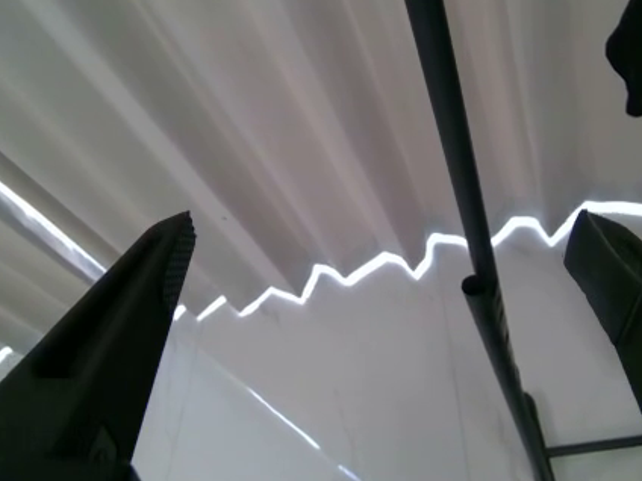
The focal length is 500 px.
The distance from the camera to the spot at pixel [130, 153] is 102 cm.
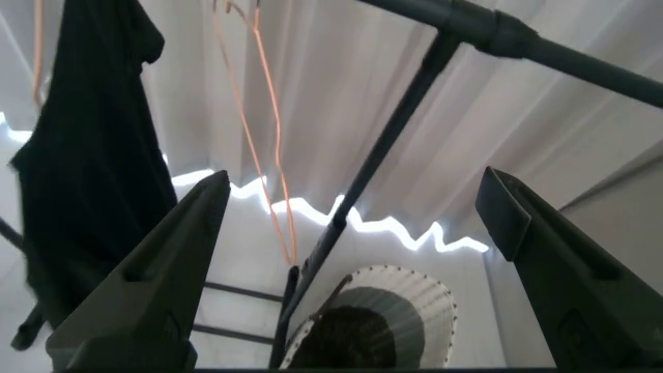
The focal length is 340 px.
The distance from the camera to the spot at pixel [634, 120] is 89 cm.
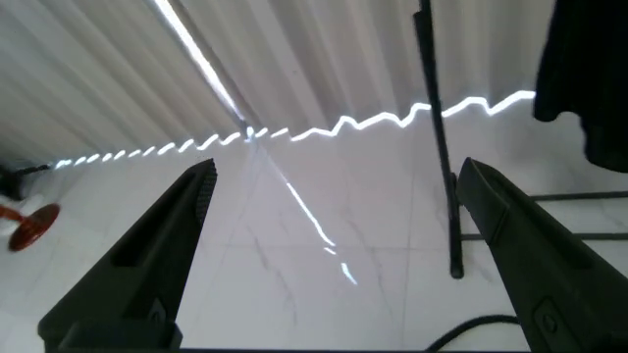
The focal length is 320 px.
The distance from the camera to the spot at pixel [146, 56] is 146 cm.
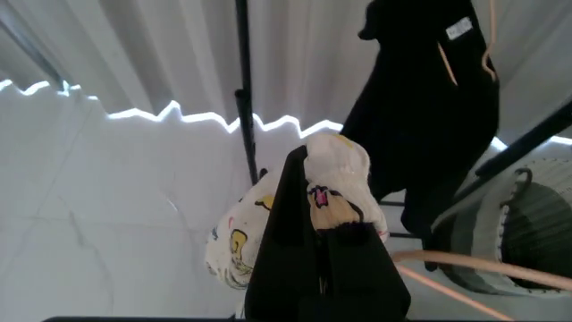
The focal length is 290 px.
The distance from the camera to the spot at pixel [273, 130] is 139 cm.
